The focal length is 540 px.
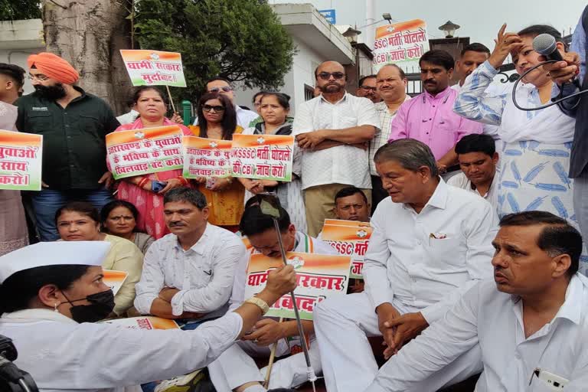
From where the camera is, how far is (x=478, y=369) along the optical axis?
3.11m

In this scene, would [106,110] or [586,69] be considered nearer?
[586,69]

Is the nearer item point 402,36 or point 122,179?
point 122,179

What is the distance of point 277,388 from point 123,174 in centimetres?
257

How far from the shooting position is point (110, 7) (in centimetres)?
685

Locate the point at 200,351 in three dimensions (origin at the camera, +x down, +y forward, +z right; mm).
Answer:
(694, 2396, -420)

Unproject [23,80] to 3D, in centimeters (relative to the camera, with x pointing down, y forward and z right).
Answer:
(-113, 526, -266)

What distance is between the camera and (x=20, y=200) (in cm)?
489

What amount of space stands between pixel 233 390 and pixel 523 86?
2777mm

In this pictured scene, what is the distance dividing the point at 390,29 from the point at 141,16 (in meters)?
5.49

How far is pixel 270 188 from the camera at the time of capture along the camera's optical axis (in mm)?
5000

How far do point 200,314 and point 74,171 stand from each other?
1.91 metres

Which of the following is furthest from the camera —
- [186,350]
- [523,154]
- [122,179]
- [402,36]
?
[402,36]

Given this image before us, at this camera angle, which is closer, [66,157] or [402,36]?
[66,157]

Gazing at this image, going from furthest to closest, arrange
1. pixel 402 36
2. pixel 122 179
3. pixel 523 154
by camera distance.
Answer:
pixel 402 36 > pixel 122 179 > pixel 523 154

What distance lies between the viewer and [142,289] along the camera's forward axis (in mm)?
4215

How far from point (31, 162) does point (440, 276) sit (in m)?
3.38

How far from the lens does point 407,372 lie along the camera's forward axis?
276 cm

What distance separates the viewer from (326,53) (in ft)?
58.7

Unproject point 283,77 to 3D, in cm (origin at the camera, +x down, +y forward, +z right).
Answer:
(-299, 1355, -26)

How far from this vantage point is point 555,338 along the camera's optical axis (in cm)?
225

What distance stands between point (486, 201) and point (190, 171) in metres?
2.69

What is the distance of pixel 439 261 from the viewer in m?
3.30
